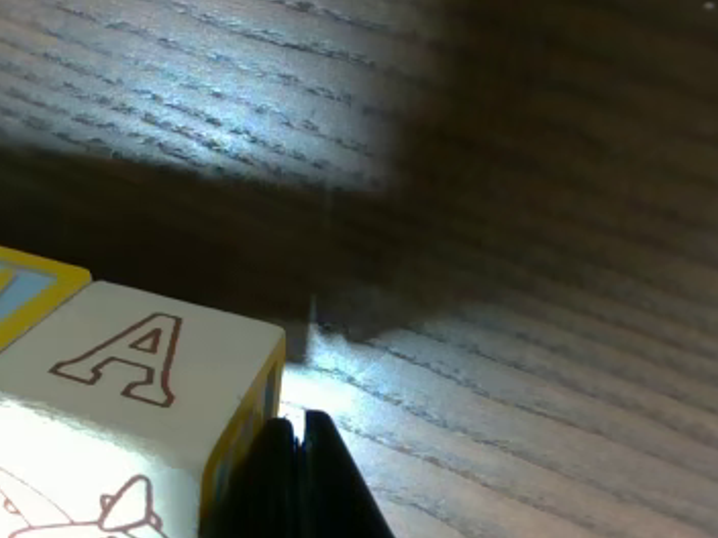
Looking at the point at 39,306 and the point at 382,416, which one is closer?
the point at 39,306

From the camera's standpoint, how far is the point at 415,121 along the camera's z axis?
0.303 ft

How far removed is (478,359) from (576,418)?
0.02 m

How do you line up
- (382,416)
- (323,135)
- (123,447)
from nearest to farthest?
1. (123,447)
2. (323,135)
3. (382,416)

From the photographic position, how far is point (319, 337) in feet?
0.36

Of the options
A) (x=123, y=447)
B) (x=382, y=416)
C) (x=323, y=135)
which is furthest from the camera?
(x=382, y=416)

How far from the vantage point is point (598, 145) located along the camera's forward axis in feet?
0.30

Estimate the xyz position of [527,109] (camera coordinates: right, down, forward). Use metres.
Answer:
(0.022, -0.021, 0.090)

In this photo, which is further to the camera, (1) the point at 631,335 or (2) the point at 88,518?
(1) the point at 631,335

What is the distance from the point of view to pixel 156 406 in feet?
0.25

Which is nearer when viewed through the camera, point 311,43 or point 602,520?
point 311,43

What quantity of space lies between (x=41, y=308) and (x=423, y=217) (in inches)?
2.20

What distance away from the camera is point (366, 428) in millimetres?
116

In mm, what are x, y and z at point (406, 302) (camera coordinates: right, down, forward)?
(7, 5, 104)

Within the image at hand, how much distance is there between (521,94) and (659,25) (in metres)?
0.02

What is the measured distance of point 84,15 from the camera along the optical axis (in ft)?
0.29

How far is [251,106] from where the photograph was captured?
0.09 metres

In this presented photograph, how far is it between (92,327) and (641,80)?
0.258ft

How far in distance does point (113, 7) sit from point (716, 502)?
0.394 ft

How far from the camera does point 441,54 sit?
0.289ft

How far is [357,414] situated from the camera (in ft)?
0.38

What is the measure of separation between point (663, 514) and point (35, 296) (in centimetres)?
10.5

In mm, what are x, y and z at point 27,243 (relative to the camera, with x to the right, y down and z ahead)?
(-57, -4, 108)
